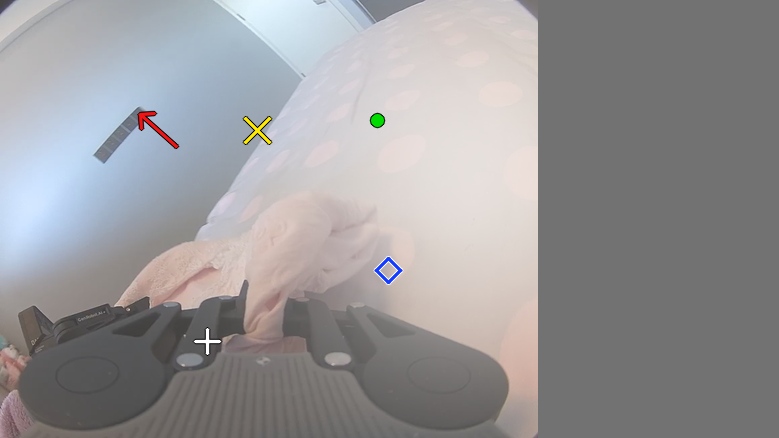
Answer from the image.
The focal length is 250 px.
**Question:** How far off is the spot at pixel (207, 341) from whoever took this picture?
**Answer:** 0.065 m

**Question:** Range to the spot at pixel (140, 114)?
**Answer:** 1.300 m

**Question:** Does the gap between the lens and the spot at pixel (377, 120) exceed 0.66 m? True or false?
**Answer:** False

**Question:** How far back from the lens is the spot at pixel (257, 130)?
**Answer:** 1.775 m

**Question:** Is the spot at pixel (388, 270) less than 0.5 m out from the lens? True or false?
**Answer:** True

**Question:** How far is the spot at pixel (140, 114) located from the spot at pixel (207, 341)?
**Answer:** 1.621 m

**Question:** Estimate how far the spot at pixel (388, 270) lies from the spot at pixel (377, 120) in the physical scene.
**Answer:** 0.275 m

